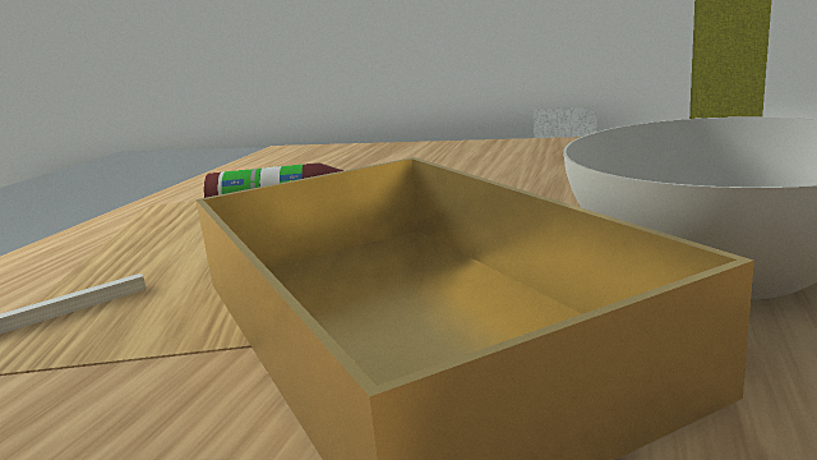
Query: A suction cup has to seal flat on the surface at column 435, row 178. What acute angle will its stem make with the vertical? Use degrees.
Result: 90 degrees.
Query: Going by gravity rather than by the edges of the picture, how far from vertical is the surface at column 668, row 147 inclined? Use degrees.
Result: 17 degrees.
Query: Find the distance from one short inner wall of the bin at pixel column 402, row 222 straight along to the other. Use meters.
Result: 0.34 metres.
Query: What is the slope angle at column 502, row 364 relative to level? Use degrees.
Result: 90 degrees.
